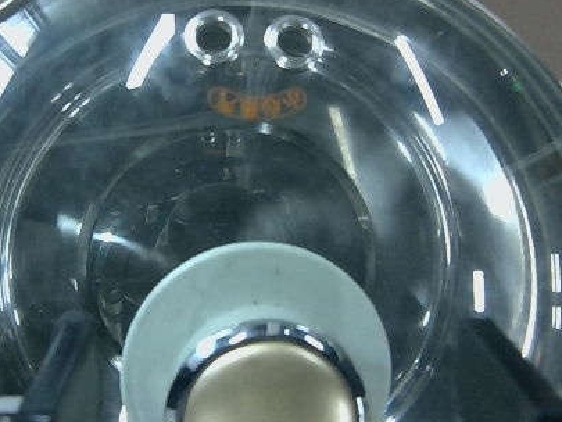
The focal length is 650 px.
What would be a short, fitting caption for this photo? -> Glass lid seen from above
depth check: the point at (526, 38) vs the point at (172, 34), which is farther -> the point at (526, 38)
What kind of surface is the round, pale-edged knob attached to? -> Clear, shiny glass
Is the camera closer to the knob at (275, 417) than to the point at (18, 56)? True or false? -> true
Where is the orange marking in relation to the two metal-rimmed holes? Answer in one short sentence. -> The orange marking is just below the two metal-rimmed holes.
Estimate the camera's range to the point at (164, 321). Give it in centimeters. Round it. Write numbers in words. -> sixteen centimetres
